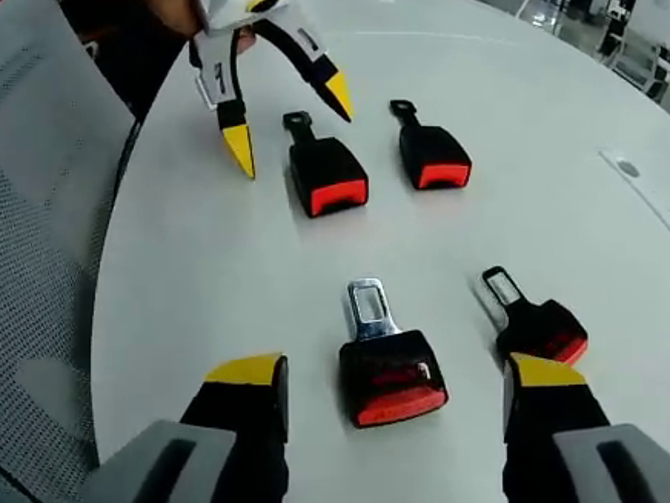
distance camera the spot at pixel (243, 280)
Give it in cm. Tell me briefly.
In camera coordinates, the spot at pixel (243, 280) has a depth of 21.7 cm.
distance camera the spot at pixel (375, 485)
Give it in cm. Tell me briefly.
In camera coordinates, the spot at pixel (375, 485) has a depth of 13.9 cm.
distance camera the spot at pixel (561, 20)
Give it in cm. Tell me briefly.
In camera coordinates, the spot at pixel (561, 20) has a depth of 317.6 cm.
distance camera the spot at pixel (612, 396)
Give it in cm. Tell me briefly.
In camera coordinates, the spot at pixel (612, 396) has a depth of 15.4 cm.
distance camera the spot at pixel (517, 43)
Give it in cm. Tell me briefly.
In camera coordinates, the spot at pixel (517, 43) has a depth of 60.3 cm.
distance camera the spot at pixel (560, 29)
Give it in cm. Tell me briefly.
In camera coordinates, the spot at pixel (560, 29) has a depth of 315.0 cm.
